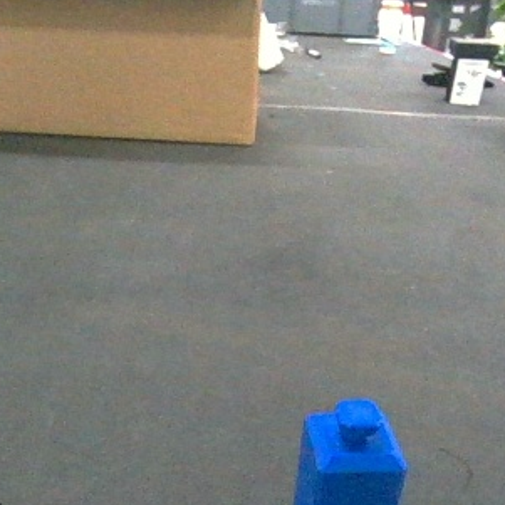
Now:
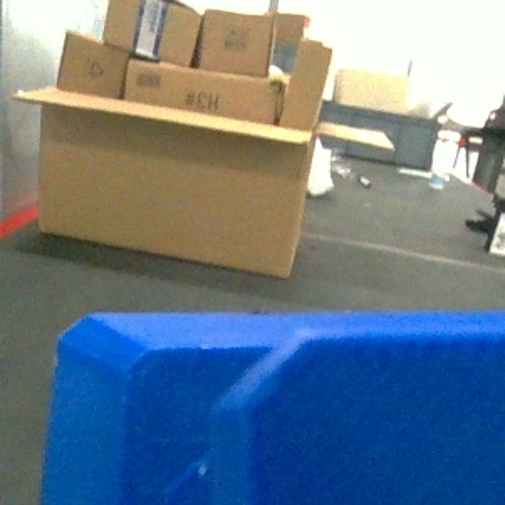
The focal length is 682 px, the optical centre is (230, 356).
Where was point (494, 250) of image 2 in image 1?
[454, 100]
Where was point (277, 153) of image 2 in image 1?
[225, 7]
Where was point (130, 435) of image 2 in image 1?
moved
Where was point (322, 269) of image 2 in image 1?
[286, 134]
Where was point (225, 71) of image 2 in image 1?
out of view
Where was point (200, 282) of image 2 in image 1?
[164, 158]
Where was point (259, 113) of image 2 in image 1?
out of view
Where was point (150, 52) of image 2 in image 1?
out of view
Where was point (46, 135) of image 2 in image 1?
out of view
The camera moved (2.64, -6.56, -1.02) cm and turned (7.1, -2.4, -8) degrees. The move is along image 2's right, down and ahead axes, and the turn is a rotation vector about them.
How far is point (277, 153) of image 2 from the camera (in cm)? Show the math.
In image 1: (225, 7)
Lens distortion: small
Without the rotation = (225, 7) rotated by (-7.1, 2.4, 8) degrees = (294, 111)
Shift in y = 111 − 153 = -42 px
Pixels from centre = 111 − 356 = -245 px
Depth = (focal length × move down − pixels from centre × move ahead) ÷ shift = (682 × (-6.56) − (-245) × (-1.02)) ÷ (-42) = (-4473.92 − 249.9) ÷ (-42) = -4723.82 ÷ (-42) = 112.5 cm
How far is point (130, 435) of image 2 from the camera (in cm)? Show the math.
In image 1: it moved, so can't triangulate
Depth by eye ≈ 6.8 cm
